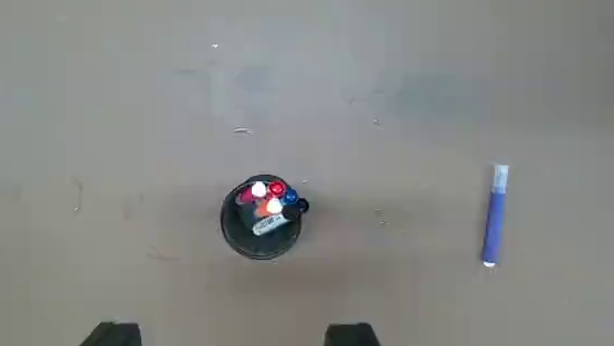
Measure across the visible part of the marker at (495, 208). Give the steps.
True size ≈ 13.4 cm
Opposite edges: (488, 266), (502, 164)
Size in the image = √((502 − 488)² + (266 − 164)²) = 103 px
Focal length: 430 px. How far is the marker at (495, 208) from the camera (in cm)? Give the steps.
Distance from the camera = focal length × true size ÷ size in the image = 430 × 13.4 ÷ 103 = 55.9 cm
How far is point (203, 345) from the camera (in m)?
0.603
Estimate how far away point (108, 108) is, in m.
0.557
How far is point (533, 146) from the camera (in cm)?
53.6
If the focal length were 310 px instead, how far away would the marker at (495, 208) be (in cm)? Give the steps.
Distance from the camera = focal length × true size ÷ size in the image = 310 × 13.4 ÷ 103 = 40.3 cm
